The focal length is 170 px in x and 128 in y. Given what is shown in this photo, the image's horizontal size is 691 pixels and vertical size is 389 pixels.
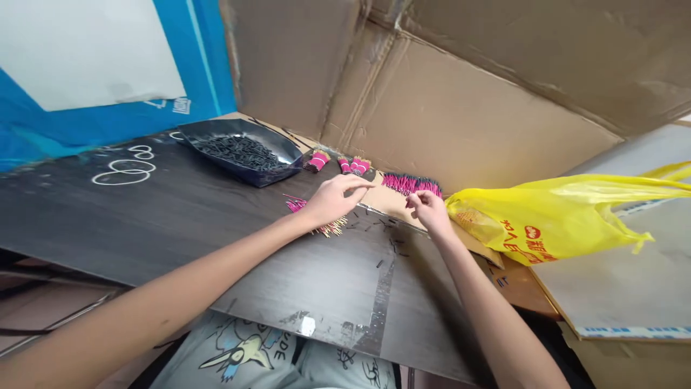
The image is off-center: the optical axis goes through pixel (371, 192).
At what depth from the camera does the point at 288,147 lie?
15.87 inches

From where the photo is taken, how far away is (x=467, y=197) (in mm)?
506

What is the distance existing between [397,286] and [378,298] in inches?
1.71

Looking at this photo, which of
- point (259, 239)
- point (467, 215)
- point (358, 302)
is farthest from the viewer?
point (467, 215)

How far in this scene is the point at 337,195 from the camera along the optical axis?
25.5 centimetres

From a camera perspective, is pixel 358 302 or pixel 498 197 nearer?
pixel 358 302

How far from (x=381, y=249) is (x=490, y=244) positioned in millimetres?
331

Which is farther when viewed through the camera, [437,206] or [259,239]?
[437,206]

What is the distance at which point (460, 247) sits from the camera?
27.3 cm

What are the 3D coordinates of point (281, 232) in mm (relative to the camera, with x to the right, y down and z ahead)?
(-115, 67, 218)

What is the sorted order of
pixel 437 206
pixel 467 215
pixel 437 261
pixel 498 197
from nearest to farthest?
pixel 437 206, pixel 437 261, pixel 498 197, pixel 467 215

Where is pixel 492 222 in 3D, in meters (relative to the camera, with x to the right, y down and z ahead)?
(0.320, 0.103, 0.453)

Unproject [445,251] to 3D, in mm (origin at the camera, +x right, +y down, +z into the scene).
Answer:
(121, 130, 284)

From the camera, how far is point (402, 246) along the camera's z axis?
363 mm

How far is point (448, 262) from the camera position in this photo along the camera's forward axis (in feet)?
0.923

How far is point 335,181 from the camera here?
0.262 m

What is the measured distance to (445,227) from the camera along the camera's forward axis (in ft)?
0.948

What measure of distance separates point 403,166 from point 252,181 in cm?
40.4

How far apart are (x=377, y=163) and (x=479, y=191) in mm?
319

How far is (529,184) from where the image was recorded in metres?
0.349

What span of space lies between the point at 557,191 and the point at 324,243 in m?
0.416

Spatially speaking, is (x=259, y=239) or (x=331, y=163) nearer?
(x=259, y=239)

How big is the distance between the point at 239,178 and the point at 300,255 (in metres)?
0.234
